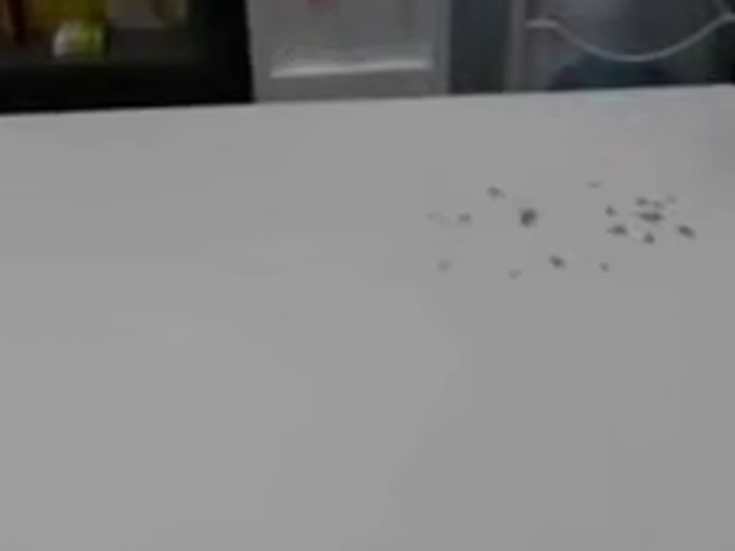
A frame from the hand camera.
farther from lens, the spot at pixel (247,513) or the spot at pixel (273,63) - The spot at pixel (273,63)
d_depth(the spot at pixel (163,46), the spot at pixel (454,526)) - 142 cm
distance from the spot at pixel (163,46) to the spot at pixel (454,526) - 153 cm
